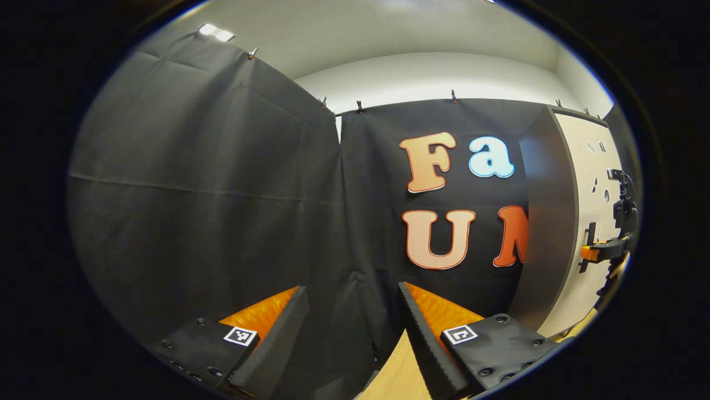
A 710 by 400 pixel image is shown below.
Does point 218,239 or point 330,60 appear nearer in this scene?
point 218,239

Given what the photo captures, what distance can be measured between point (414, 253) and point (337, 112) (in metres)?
1.076

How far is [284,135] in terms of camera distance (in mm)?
648

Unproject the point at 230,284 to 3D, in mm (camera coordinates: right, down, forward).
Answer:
(-326, 253, 379)

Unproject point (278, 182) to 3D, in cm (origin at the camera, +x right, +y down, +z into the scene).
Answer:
(-25.8, -6.9, 60.7)

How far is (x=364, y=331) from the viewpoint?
0.891 m

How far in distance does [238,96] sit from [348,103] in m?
0.844

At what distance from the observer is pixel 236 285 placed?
39.7 cm

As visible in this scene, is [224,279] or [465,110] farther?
[465,110]

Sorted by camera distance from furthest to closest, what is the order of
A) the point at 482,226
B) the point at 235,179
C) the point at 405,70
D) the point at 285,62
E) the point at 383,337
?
the point at 285,62, the point at 405,70, the point at 383,337, the point at 482,226, the point at 235,179

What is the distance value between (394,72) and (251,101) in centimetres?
140.3

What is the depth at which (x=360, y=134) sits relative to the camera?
1052 mm

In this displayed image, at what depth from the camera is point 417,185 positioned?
893mm

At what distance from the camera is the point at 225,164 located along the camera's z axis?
0.425 meters

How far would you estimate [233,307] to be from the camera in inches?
14.28

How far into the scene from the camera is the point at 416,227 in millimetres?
874

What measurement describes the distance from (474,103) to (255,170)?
3.712 ft

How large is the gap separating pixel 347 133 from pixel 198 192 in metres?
0.894

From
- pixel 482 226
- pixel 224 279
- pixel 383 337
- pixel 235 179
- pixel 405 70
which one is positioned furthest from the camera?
pixel 405 70

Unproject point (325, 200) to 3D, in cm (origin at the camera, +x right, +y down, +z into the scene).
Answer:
(-13.0, 0.0, 84.1)

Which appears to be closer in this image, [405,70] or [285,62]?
[405,70]

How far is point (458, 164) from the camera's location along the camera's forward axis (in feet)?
2.673

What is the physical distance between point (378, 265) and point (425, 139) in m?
0.782
